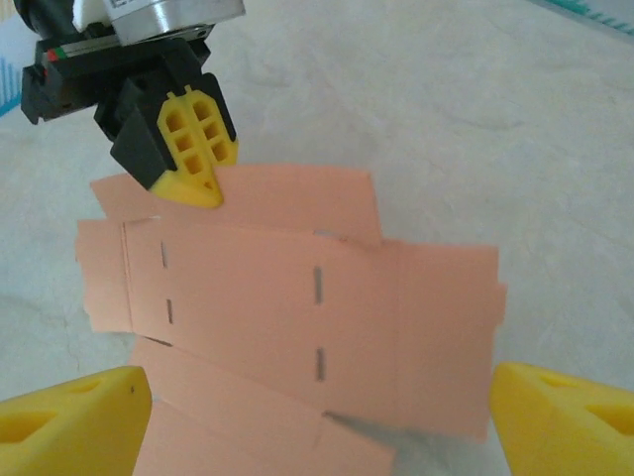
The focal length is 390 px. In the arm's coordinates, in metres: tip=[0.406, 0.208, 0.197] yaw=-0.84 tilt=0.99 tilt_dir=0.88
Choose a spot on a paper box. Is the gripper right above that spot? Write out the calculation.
Paper box: at (298, 298)
Where the gripper would land: (375, 426)
Error right in the image ≈ -0.035 m
Error up in the image ≈ 0.063 m
Image right, in the arm's axes = (cos(yaw), sin(yaw)) = (cos(-0.84), sin(-0.84)) = (0.667, -0.745)
Image up, in the arm's axes = (-sin(yaw), cos(yaw)) = (0.745, 0.667)
Move = error right · image right + error up · image up = -0.035 · (0.667, -0.745) + 0.063 · (0.745, 0.667) = (0.024, 0.068) m
Goal = tip + move = (0.406, 0.208) + (0.024, 0.068) = (0.430, 0.276) m
Length of the move = √(0.024² + 0.068²) = 0.072 m
Lined up (within 0.02 m)? 0.072 ≥ 0.02, so no
